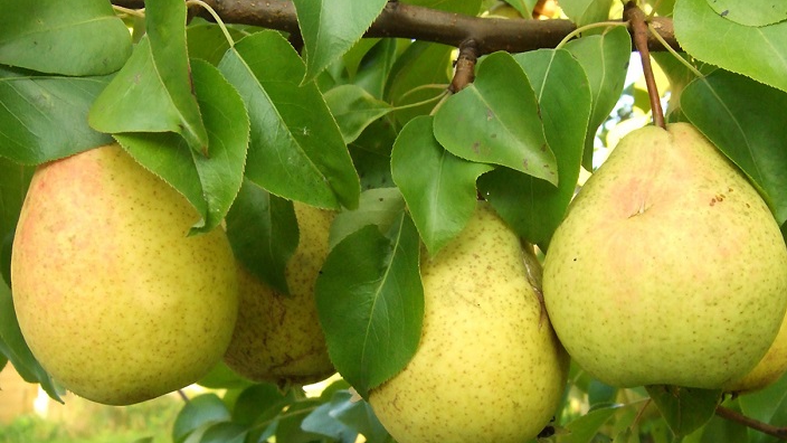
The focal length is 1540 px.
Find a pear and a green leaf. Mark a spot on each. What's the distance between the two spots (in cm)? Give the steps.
Pear: pixel (666, 266), depth ≈ 48.5 cm
Green leaf: pixel (563, 141), depth ≈ 52.7 cm
Gap in the image plane ≈ 5.1 cm
Depth gap = 52.7 - 48.5 = 4.2 cm
Distance = √(gap in the image plane² + depth gap²) = √(5.1² + 4.2²) = 6.6 cm
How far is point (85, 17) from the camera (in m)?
0.518
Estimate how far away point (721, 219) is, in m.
0.496
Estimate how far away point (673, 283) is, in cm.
48.5
